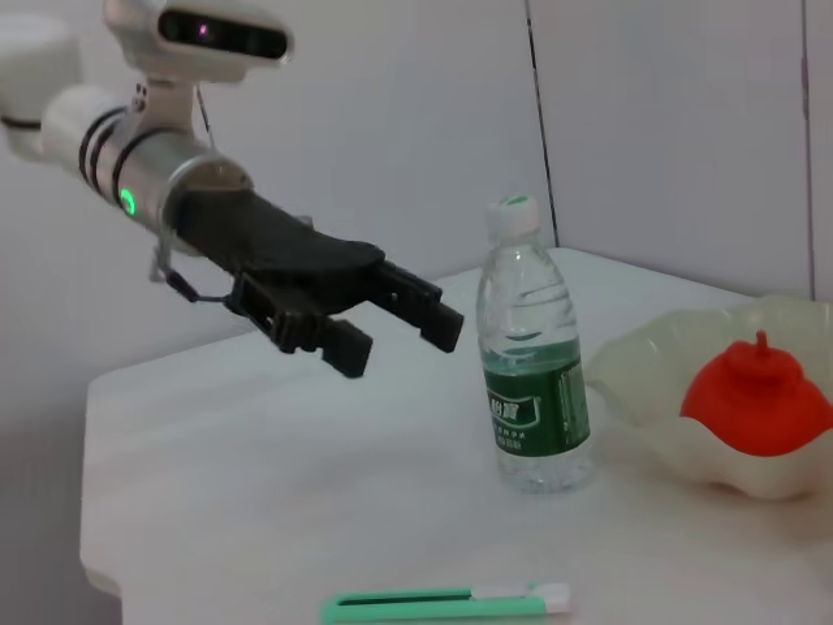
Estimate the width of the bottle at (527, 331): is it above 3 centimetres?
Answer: Yes
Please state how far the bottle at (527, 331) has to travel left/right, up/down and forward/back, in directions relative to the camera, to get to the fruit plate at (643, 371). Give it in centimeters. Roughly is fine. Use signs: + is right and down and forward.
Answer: [9, 3, 9]
